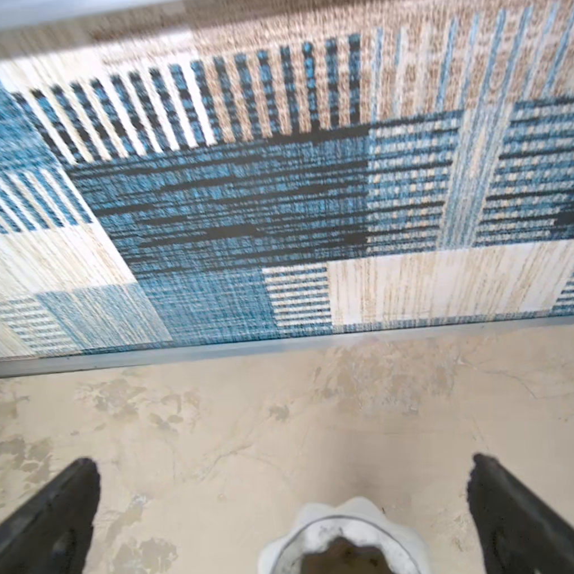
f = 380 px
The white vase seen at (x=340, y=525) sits 7.1 centimetres from the gripper's fingertips.
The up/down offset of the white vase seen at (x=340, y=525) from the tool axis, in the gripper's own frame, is 6.1 centimetres down.
